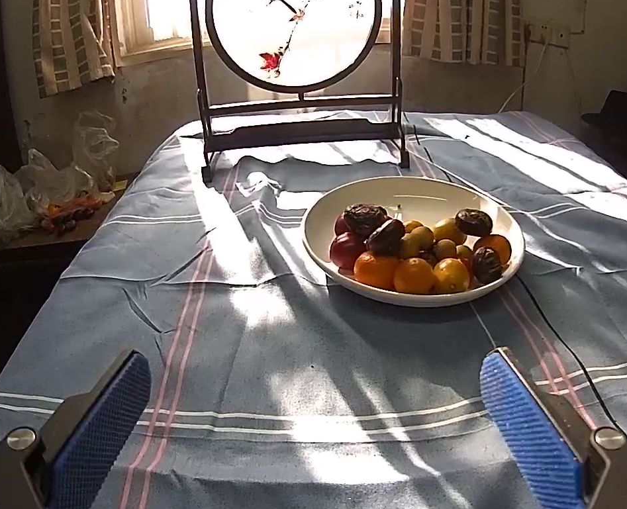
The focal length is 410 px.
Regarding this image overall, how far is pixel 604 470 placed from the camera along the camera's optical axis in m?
0.056

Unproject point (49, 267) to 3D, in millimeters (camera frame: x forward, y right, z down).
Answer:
(1067, -814, 47)

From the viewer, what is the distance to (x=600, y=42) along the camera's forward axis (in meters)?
1.167

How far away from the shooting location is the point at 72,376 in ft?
1.039

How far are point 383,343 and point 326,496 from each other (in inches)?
6.18

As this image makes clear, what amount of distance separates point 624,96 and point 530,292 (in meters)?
1.304

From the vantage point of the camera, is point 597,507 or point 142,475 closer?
point 597,507

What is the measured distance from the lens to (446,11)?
1.028 meters

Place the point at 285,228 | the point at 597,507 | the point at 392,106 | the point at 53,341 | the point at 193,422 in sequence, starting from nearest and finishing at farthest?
the point at 597,507, the point at 193,422, the point at 53,341, the point at 285,228, the point at 392,106

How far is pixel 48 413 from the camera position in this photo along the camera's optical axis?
10.90 inches

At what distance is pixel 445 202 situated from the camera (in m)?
0.533

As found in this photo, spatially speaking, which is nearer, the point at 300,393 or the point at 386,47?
the point at 300,393

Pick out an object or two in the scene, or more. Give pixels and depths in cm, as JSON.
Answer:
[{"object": "bowl", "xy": [319, 230], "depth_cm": 48.1}]

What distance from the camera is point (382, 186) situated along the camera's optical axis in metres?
0.552

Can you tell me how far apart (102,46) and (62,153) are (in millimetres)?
430

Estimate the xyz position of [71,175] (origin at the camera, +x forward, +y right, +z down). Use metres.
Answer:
(1.155, -0.799, -0.253)

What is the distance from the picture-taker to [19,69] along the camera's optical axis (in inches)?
45.99

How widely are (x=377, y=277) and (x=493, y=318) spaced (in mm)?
123
